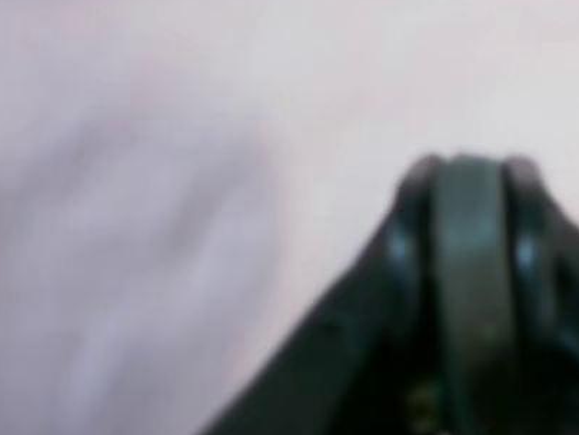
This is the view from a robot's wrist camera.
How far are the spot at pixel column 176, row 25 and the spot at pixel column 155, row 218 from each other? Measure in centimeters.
4.5 centimetres
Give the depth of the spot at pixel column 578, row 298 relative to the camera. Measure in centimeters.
8.4 centimetres
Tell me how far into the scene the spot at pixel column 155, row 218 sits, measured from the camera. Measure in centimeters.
18.4 centimetres
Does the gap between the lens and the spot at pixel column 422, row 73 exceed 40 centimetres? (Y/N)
N
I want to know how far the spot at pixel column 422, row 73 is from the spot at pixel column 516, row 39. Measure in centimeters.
2.5 centimetres
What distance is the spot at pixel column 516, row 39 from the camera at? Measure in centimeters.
18.7 centimetres
